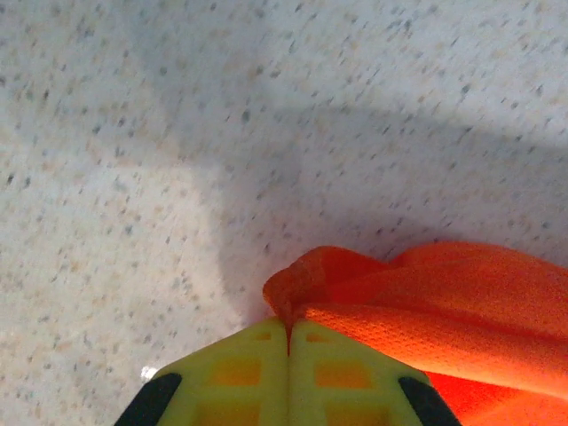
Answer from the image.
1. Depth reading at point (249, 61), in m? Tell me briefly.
0.142 meters from the camera.
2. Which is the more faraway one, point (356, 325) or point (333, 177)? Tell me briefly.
Point (333, 177) is the farther one.
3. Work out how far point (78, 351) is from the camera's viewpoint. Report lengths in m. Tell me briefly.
Looks like 0.152 meters.
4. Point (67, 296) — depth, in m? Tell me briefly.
Roughly 0.149 meters from the viewpoint.
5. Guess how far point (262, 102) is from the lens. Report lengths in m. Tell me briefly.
It's roughly 0.144 meters from the lens.
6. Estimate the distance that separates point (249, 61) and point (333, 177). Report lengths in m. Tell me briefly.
About 0.059 meters.
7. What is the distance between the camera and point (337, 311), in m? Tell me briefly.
Point (337, 311) sits about 0.113 meters away.
